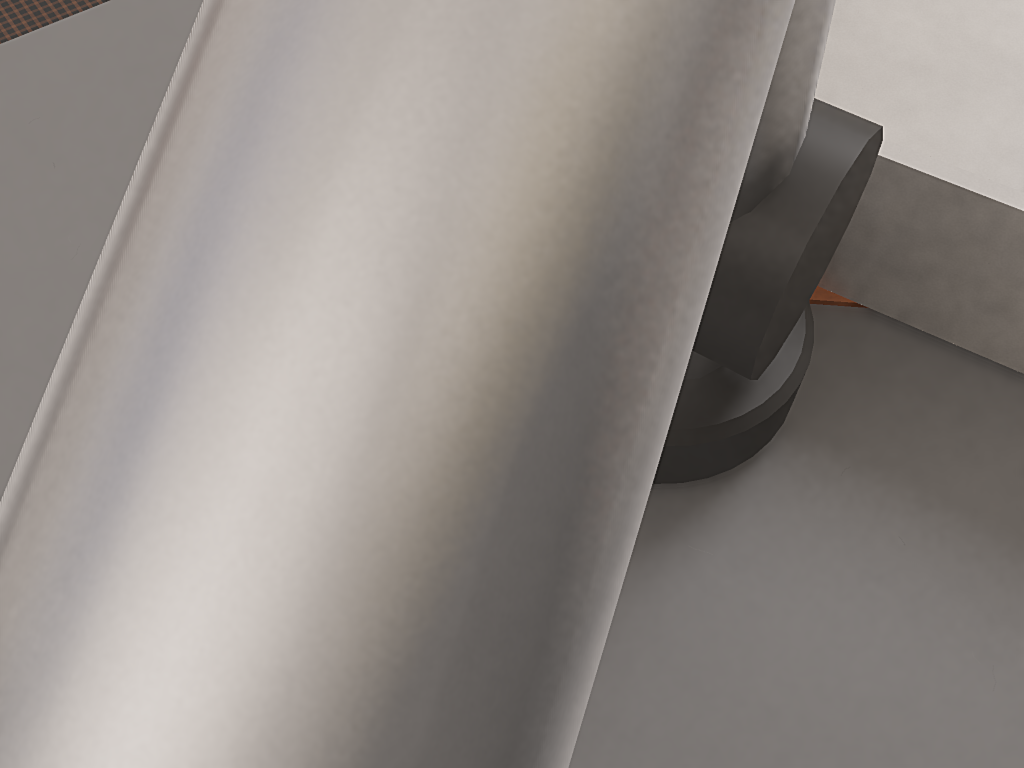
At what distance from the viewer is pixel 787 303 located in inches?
12.45

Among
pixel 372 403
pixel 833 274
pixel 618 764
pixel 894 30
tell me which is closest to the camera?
pixel 372 403

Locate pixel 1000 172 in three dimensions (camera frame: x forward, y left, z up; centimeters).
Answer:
(47.2, -21.2, 9.2)

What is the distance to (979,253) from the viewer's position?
38.6cm

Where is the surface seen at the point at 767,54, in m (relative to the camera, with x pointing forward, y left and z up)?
(0.122, -0.029, 0.037)

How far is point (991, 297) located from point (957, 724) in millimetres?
153

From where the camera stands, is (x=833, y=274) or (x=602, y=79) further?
(x=833, y=274)

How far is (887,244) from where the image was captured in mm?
405

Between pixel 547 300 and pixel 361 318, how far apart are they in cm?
1.7

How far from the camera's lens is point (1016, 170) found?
47.2 centimetres

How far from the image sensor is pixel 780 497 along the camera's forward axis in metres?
0.391

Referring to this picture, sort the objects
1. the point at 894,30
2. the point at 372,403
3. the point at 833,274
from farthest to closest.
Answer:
1. the point at 894,30
2. the point at 833,274
3. the point at 372,403

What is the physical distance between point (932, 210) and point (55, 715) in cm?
35.9

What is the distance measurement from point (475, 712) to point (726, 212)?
6.1 cm

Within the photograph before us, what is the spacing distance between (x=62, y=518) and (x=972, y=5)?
548mm

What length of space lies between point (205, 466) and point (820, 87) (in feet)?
1.525

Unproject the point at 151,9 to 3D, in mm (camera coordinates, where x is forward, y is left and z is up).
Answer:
(534, 177, 184)

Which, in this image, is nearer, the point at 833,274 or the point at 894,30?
the point at 833,274

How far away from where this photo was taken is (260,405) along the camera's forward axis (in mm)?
91

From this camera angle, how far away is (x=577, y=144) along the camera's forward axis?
9.9 centimetres

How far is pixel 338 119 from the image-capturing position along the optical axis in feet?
0.314

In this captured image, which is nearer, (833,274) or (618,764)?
(618,764)

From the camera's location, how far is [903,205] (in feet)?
1.271
